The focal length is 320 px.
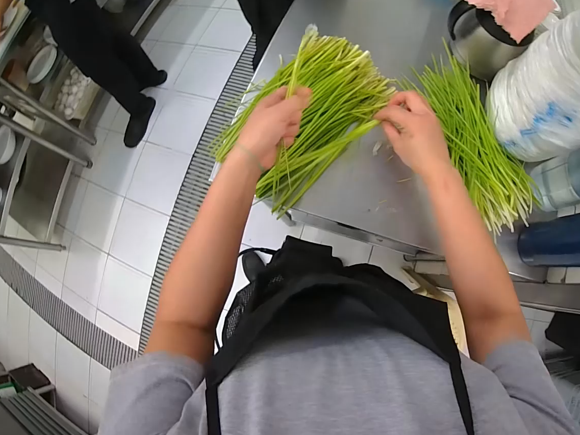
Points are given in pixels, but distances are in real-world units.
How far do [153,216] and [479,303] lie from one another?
4.662 feet

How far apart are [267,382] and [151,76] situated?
1734 mm

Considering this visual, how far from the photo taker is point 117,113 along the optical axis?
155.2 centimetres

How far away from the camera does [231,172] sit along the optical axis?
327mm

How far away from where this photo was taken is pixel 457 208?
0.34 meters

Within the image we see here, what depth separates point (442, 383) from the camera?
0.639ft

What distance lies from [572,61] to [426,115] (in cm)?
19.5

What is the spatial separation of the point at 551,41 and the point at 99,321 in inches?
75.42

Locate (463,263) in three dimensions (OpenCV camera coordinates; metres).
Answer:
(0.205, 0.058, 0.332)

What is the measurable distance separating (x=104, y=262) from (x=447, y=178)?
1588mm

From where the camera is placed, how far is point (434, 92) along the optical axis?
0.44 meters

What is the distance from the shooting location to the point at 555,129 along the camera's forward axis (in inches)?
11.13

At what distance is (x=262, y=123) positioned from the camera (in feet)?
1.08

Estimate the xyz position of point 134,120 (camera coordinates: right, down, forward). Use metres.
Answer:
(-0.828, -0.480, 1.444)

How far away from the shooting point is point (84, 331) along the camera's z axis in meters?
1.43

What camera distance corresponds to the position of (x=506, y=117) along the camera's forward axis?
14.41 inches

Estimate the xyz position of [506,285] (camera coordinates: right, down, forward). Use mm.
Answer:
(243, 83, 291)
